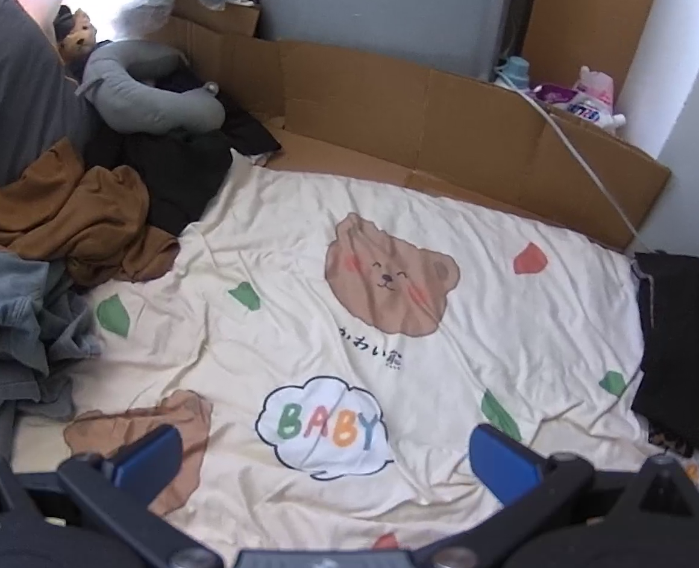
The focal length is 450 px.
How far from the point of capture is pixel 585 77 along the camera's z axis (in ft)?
2.381

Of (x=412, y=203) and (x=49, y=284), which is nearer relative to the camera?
(x=49, y=284)

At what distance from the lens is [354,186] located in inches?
29.59

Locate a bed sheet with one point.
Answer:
(305,273)

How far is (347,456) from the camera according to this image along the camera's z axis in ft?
1.591

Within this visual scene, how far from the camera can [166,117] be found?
25.26 inches

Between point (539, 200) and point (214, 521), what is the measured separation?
73.4cm

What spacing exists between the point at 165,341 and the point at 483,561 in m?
0.558

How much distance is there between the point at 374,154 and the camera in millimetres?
836

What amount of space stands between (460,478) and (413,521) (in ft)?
0.250

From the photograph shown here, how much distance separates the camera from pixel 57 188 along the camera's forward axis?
550 mm

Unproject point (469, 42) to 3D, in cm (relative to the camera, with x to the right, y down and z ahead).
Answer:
(20.5, -40.8, 65.3)

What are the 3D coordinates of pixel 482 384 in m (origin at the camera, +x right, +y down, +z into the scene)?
(0.175, 0.129, 0.552)

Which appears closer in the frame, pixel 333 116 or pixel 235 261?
pixel 235 261

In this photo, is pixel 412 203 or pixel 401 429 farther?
pixel 412 203

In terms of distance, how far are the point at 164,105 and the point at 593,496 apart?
73.6 cm

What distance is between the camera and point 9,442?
1.408 ft

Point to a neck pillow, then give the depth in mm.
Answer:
(146, 92), 617 mm

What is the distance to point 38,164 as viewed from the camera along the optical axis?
537 mm
